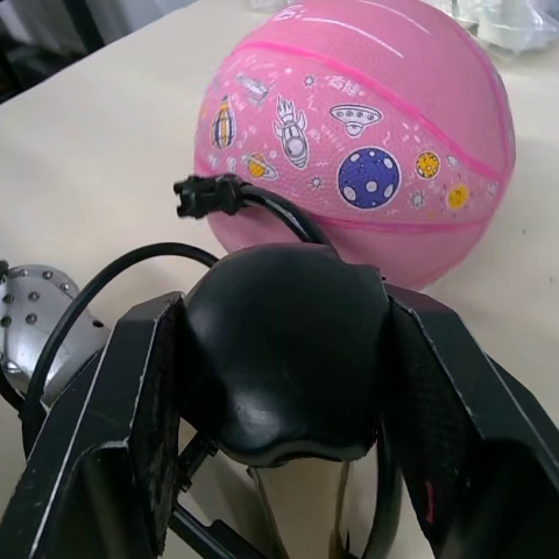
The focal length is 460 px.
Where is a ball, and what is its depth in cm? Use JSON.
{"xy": [363, 110], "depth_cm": 19.6}
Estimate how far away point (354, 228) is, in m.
0.21
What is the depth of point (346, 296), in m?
0.08
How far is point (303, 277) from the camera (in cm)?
8.4
